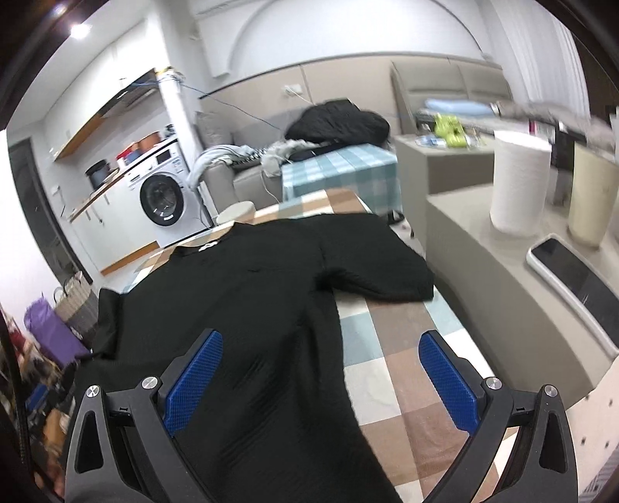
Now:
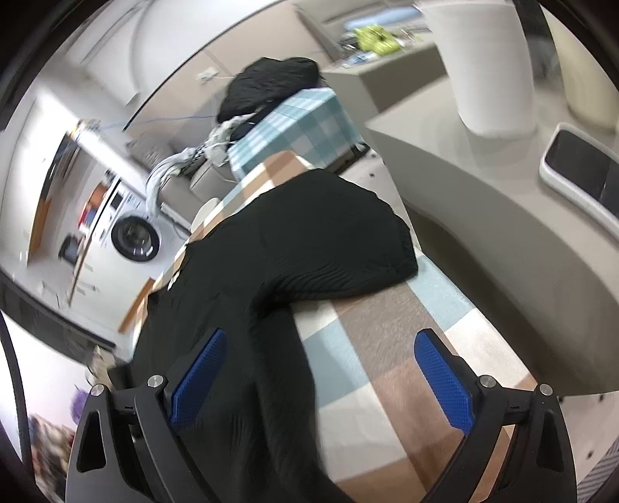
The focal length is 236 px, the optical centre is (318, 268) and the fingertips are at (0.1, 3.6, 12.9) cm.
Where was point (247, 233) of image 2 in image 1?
[305, 234]
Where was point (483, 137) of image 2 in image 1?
[500, 231]
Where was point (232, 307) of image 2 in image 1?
[276, 281]
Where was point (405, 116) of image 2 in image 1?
[456, 201]
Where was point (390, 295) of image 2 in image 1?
[410, 307]
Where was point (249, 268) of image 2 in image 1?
[303, 258]
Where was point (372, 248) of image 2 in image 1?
[407, 275]
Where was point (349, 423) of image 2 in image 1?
[361, 381]
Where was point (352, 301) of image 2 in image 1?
[381, 304]
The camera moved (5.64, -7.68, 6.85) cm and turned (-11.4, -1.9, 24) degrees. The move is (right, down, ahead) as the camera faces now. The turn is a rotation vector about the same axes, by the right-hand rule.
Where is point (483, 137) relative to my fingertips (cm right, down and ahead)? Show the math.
Match in image 1: (500, 231)
Lens distortion: too large to triangulate
Depth by eye ~ 13.5 cm
Right of the camera ~ 13.5 cm
Down from the camera ~ -10.7 cm
From the fingertips = (right, down, depth) - fingertips = (13.5, -10.7, 13.5) - (0.1, 3.6, 12.9) = (13.4, -14.3, 0.6) cm
Between the fingers? no
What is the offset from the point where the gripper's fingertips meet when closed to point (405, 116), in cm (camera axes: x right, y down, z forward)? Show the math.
Match in image 1: (456, 201)
Lens distortion: too large to triangulate
Depth by eye ~ 20.4 cm
Right of the camera ~ 9.4 cm
Down from the camera ~ -16.4 cm
From the fingertips = (right, down, depth) - fingertips = (9.4, -16.4, 20.4) - (0.1, 3.6, 12.9) = (9.3, -20.0, 7.5) cm
Between the fingers? no
